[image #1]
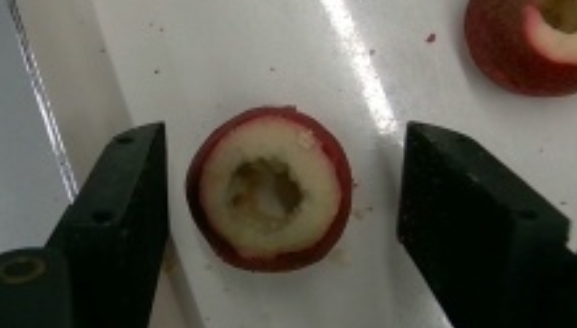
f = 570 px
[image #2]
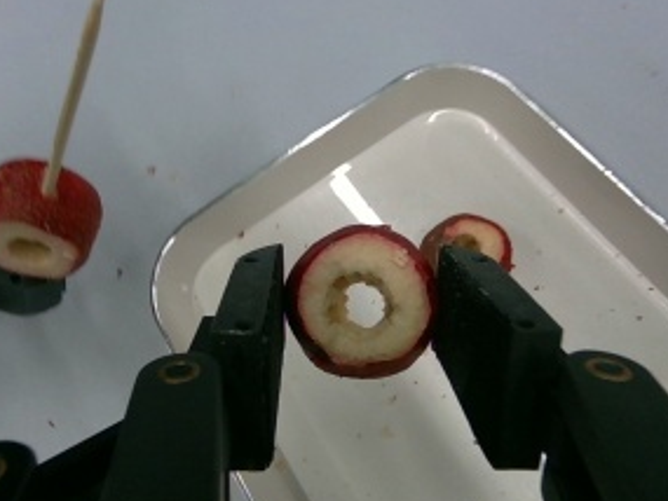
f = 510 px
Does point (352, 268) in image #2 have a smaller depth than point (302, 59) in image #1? yes
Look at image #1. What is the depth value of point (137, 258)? approx. 0.075 m
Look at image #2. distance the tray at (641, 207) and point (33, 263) approx. 0.176 m
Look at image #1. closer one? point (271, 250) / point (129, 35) point (271, 250)
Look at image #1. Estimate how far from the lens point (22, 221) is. approx. 0.123 m
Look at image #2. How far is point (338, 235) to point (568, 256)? approx. 0.119 m
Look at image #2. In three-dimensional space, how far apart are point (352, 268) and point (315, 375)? approx. 0.100 m
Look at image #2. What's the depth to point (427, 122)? approx. 0.202 m
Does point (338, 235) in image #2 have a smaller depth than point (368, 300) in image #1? yes
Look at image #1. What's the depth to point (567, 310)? approx. 0.066 m
